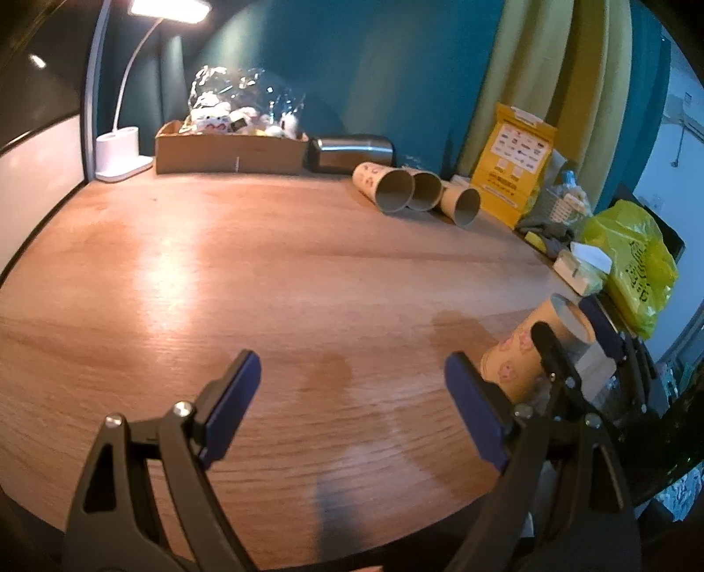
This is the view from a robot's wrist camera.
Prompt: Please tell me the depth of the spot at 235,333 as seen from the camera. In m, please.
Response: 0.174

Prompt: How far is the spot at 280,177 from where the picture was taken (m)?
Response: 0.410

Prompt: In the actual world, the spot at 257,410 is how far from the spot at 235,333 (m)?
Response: 0.059

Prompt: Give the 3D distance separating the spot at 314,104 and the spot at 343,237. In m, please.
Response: 0.367

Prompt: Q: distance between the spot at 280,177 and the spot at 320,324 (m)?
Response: 0.308

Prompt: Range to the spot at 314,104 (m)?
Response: 0.470

